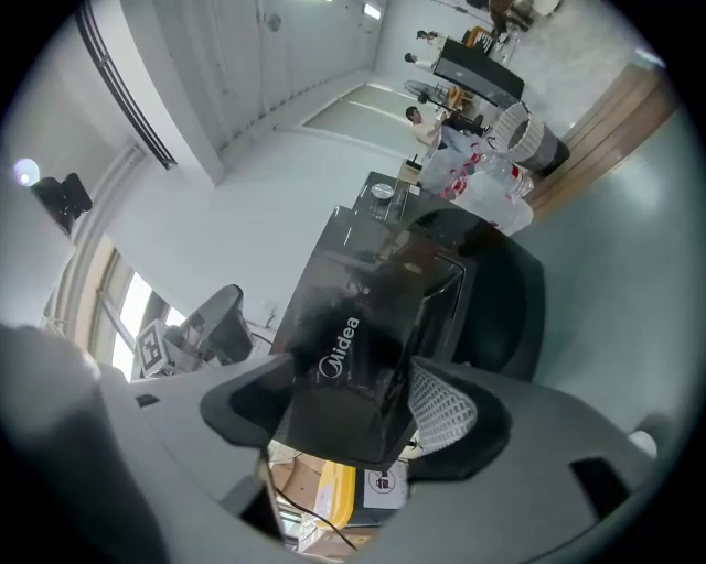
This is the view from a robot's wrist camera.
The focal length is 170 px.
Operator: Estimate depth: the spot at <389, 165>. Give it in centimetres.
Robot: Roughly 157.8cm.
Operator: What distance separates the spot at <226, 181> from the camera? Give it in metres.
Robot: 1.315m.
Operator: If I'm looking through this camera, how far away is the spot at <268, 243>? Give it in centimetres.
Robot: That's 118.5cm.
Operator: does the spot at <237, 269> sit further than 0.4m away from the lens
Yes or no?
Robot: yes
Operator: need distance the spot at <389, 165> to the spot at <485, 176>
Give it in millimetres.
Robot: Around 1165mm, point to point.
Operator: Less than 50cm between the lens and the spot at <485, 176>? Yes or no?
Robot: no
